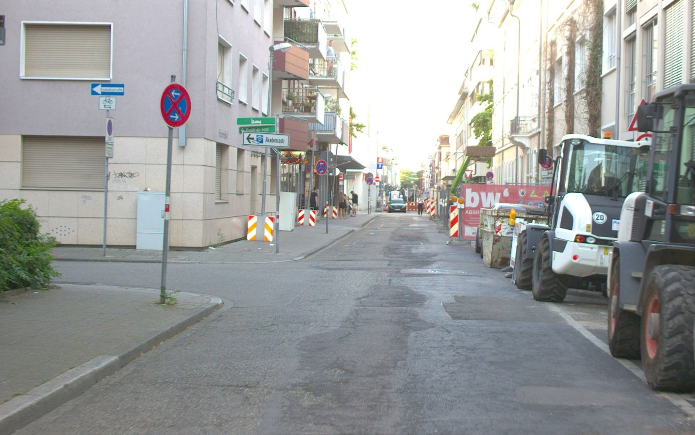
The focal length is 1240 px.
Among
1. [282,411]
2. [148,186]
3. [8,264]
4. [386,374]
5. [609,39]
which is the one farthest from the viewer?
[609,39]

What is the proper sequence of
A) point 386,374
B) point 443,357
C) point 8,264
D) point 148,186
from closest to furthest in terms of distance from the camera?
1. point 386,374
2. point 443,357
3. point 8,264
4. point 148,186

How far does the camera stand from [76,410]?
28.0 ft

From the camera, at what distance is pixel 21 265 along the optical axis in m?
16.6

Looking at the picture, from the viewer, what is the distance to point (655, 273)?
34.6 feet

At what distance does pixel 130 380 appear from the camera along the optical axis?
10.1 meters

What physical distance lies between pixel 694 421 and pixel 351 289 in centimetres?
1067

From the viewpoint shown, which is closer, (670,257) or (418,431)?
(418,431)

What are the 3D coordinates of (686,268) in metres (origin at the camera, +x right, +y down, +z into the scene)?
(2.71, 0.43, 9.84)

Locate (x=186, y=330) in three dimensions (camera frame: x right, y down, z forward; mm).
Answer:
(-1732, 1279, 13588)

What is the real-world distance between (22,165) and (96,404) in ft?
76.1

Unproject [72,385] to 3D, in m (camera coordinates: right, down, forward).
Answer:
(-2.09, 1.31, 9.53)

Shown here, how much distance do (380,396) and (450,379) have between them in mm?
883

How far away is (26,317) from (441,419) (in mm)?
6467

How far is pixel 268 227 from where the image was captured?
3830 centimetres

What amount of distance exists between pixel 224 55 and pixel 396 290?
585 inches

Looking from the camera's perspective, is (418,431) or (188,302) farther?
(188,302)

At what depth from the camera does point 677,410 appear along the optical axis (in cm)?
861

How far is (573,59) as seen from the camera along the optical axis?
5680cm

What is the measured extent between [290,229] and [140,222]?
844 cm

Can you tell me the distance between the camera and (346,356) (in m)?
11.2

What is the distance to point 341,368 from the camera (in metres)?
10.4

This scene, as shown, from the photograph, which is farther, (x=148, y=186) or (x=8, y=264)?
(x=148, y=186)
